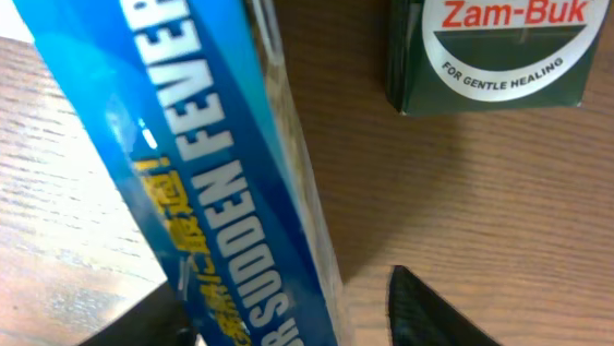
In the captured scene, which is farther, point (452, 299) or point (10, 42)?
point (452, 299)

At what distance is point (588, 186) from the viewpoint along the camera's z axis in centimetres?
16.7

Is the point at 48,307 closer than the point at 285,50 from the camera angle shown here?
No

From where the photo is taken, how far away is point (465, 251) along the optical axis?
183mm

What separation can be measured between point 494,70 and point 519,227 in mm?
97

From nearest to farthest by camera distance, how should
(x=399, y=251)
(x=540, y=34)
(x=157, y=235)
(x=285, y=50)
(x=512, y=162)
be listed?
(x=157, y=235) < (x=540, y=34) < (x=285, y=50) < (x=512, y=162) < (x=399, y=251)

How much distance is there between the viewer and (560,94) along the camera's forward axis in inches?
4.74

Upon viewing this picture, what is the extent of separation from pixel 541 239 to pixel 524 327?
65 mm

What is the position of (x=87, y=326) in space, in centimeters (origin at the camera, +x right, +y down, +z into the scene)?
(-12.8, 8.9, 20.2)

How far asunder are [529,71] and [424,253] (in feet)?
0.33

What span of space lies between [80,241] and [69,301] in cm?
4.5

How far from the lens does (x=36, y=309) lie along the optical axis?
0.19 m

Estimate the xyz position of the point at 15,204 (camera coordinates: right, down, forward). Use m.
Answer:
(-0.139, 0.015, 0.162)

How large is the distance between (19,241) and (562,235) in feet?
0.89

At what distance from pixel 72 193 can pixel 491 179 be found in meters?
0.19

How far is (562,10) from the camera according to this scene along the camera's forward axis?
106mm

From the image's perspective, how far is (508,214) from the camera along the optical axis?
0.17 m

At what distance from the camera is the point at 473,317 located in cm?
20.5

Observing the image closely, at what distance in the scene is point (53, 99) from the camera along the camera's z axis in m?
0.14

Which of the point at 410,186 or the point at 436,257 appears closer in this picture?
the point at 410,186

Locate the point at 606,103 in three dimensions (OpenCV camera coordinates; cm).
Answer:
(12.4, -2.9, 14.9)

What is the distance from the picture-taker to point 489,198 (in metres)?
0.17

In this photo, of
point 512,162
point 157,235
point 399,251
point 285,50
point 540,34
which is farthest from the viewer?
point 399,251
